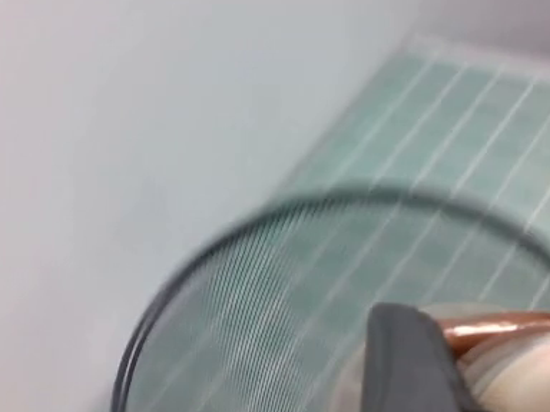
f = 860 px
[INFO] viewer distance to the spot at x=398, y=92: 95.5 cm
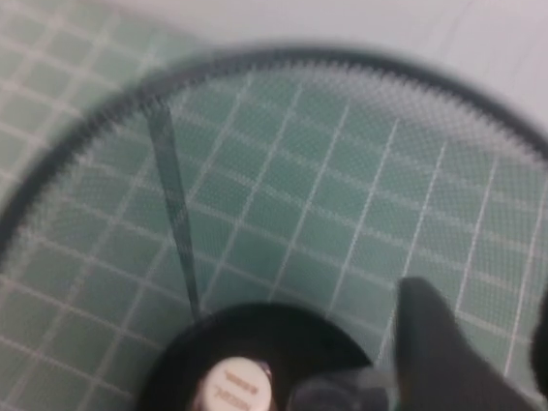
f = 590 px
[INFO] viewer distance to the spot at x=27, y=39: 60.3 cm
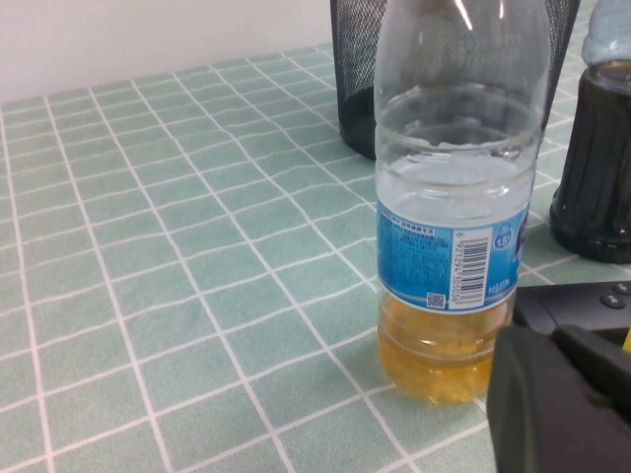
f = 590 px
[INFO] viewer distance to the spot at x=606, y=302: 31.9 cm
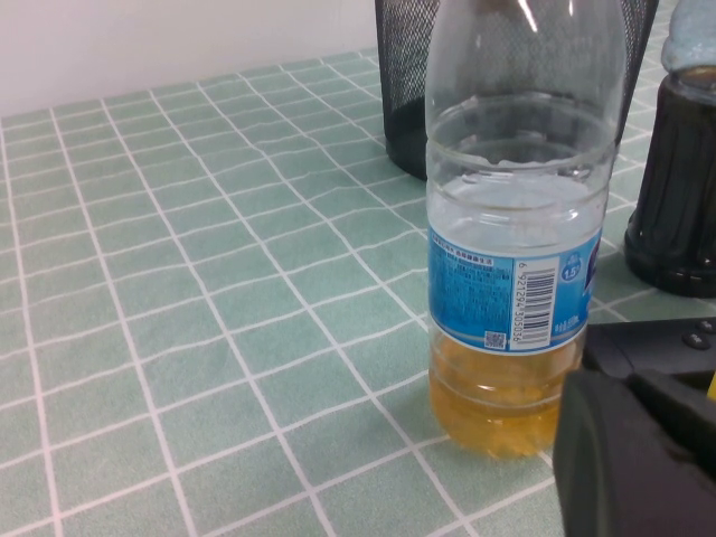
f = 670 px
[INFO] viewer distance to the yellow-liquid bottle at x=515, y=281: 23.7 cm
